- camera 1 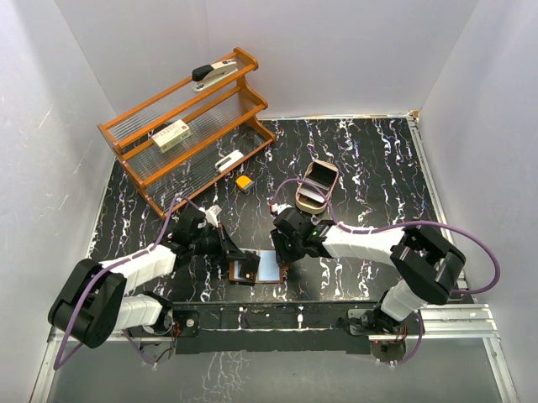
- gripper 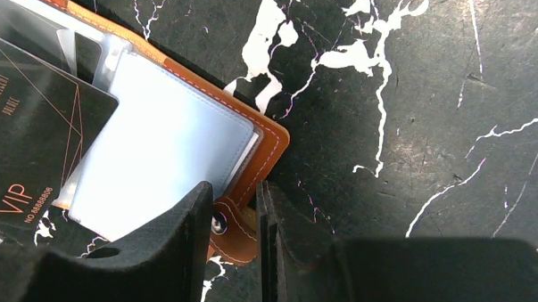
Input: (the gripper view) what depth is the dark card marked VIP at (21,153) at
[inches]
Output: about 5.7 in
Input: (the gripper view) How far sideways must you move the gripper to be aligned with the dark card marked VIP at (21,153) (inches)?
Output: 3.5 in to the left
